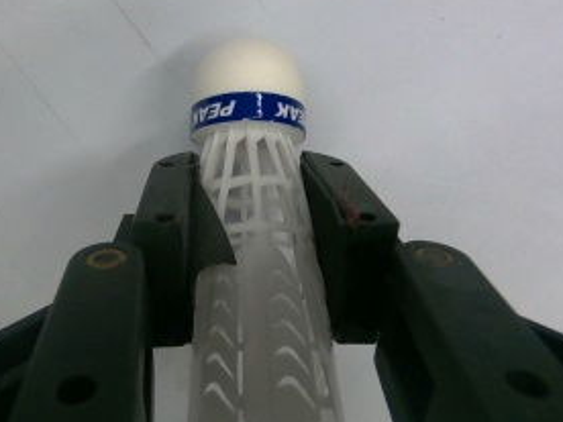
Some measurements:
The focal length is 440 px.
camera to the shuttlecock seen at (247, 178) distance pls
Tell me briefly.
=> 3.2 inches from the camera.
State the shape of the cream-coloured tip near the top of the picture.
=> Rounded, like a dome
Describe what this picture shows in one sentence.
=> A white plastic shuttlecock with a blue band sits between the dark jaws of a gripper, over a pale surface.
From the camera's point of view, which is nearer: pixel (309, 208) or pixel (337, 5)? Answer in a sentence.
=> Pixel (309, 208) is closer to the camera.
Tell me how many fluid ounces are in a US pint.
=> There are 16 US fluid ounces in a US pint.
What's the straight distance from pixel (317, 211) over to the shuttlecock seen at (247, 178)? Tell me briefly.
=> Around 0.7 inches.
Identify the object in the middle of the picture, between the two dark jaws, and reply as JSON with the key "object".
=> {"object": "shuttlecock"}
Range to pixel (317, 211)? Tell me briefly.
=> Estimated at 3.6 inches.
